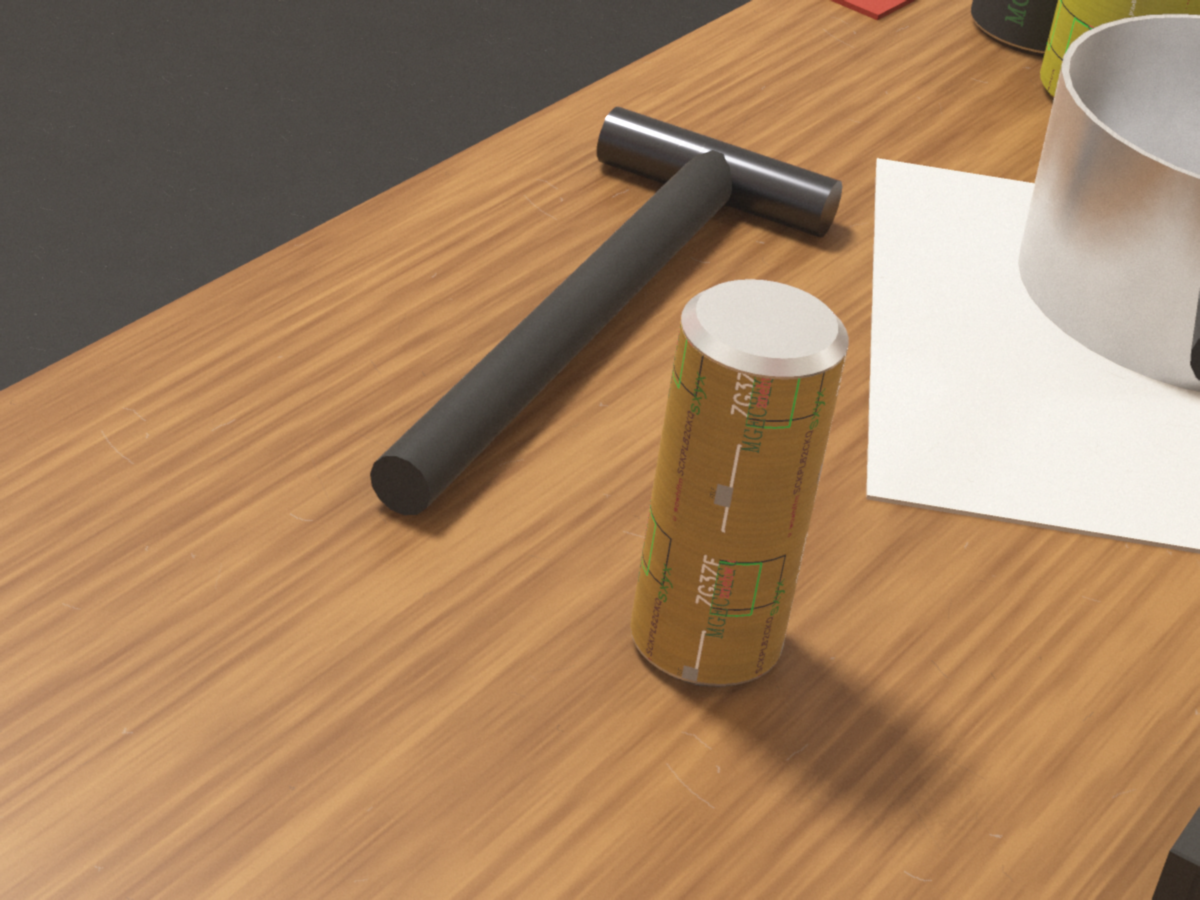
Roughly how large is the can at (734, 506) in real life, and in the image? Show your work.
Real span ≈ 13.9 cm
Edge pixels: (705, 685), (772, 282)
Span in the image = sqrt((772 - 705)^2 + (685 - 282)^2) = 409 px
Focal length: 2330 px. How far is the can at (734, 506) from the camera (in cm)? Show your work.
Distance = focal length * real span / span in the image = 2330 * 13.9 / 409 = 79.2 cm
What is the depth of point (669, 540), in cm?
75.8
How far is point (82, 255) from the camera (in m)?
2.395
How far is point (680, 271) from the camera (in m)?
1.006
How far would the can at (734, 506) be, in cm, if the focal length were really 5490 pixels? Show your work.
Distance = focal length * real span / span in the image = 5490 * 13.9 / 409 = 186.6 cm
